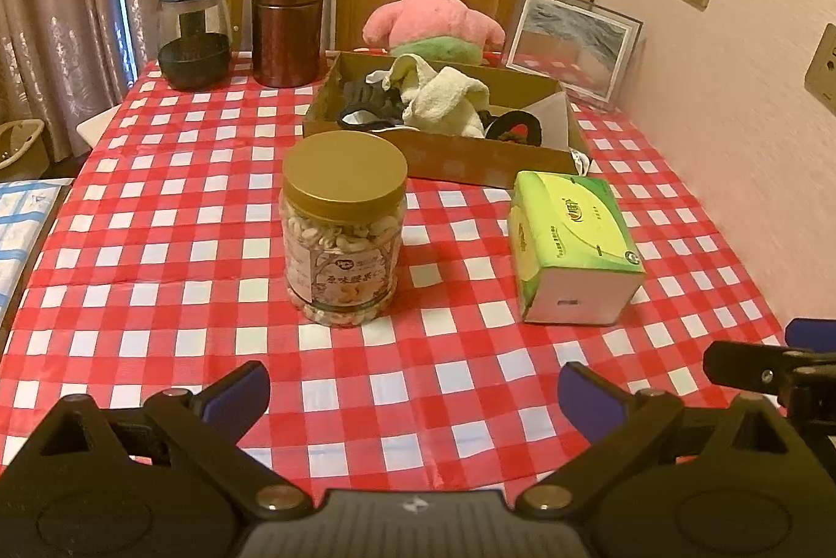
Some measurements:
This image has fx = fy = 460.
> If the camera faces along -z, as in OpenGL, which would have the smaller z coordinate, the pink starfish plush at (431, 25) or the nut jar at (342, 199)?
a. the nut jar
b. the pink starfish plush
b. the pink starfish plush
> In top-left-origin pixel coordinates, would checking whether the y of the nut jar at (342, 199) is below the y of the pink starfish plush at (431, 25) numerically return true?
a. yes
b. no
b. no
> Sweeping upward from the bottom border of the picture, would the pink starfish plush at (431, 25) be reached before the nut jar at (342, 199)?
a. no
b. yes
a. no
